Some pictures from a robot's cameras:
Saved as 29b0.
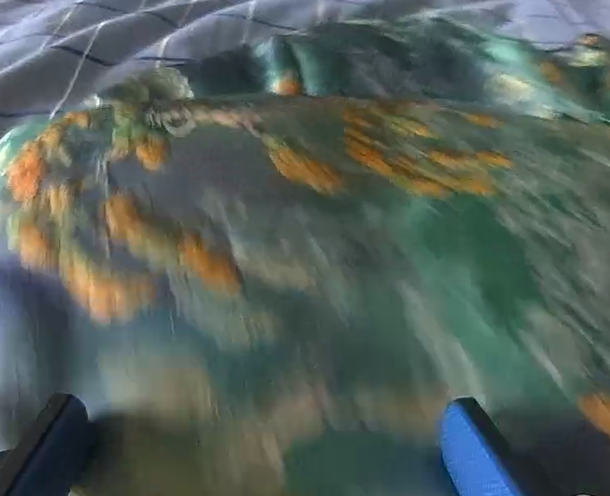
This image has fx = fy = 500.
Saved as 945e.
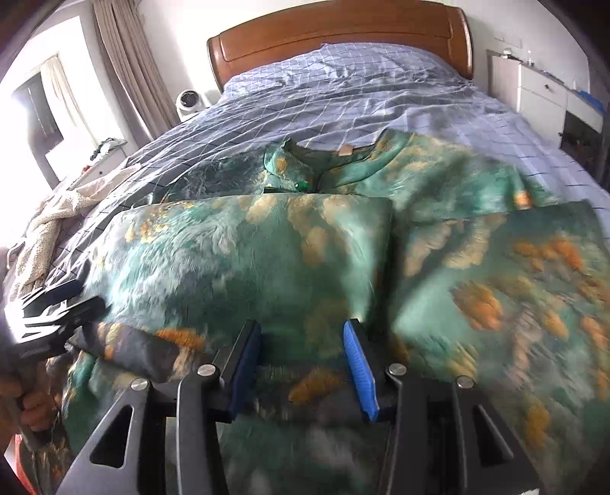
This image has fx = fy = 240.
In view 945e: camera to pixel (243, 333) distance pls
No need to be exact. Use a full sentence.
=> The camera is separated from pixel (243, 333) by 9 cm.
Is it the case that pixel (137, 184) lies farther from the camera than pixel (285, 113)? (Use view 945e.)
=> No
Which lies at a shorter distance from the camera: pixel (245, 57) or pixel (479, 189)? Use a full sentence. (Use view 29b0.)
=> Comparing how far pixel (245, 57) and pixel (479, 189) are from the camera, the nearer is pixel (479, 189).
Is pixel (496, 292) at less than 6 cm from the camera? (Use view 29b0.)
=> No
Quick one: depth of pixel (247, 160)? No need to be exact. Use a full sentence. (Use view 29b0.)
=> The camera sees pixel (247, 160) at a depth of 15 cm.
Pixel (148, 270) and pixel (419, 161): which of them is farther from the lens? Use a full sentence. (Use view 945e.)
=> Comparing pixel (148, 270) with pixel (419, 161), the object at greater depth is pixel (419, 161).
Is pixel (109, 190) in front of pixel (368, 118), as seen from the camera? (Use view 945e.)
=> No
